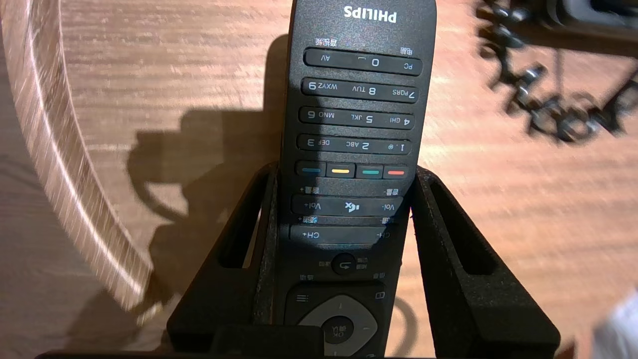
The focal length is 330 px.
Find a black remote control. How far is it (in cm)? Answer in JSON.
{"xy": [362, 43], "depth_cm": 8.7}
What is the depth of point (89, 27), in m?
0.148
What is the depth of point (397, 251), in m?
0.098
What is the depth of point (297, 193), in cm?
9.2
